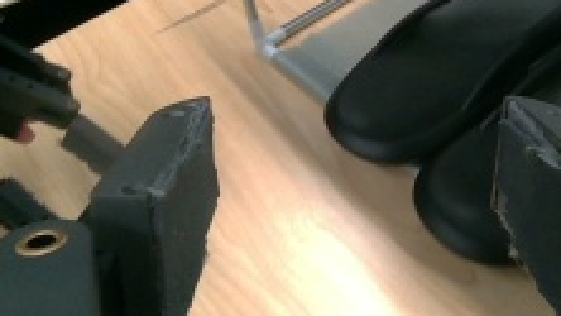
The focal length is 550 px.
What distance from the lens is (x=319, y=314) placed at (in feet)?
1.034

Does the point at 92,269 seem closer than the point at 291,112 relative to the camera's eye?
Yes

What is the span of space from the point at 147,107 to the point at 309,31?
0.485 feet

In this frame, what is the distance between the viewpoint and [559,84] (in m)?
0.336

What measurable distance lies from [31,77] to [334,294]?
214 millimetres

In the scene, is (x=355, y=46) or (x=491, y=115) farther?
(x=355, y=46)

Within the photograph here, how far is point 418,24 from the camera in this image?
0.382 m

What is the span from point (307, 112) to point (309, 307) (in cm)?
14.9

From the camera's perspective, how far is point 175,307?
7.8 cm

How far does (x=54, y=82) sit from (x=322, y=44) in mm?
211

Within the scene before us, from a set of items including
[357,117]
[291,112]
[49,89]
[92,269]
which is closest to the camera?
[92,269]

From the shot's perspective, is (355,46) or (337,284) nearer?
(337,284)

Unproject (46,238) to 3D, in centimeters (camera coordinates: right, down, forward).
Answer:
(-2.9, 1.0, 7.2)

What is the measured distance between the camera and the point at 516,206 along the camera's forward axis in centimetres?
9.1

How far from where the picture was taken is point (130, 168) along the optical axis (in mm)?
76

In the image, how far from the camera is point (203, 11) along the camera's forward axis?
51.4 cm

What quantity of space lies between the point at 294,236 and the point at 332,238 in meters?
0.024

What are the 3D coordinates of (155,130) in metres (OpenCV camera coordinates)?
(-0.020, -0.005, 0.088)

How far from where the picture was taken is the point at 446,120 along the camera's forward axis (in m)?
0.333

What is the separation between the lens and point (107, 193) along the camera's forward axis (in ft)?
0.232

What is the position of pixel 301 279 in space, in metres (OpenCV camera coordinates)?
(0.013, 0.070, 0.330)

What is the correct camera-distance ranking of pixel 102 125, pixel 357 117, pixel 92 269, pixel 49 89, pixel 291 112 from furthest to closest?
pixel 102 125 → pixel 291 112 → pixel 357 117 → pixel 49 89 → pixel 92 269

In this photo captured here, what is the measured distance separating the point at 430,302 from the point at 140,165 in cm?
26.2
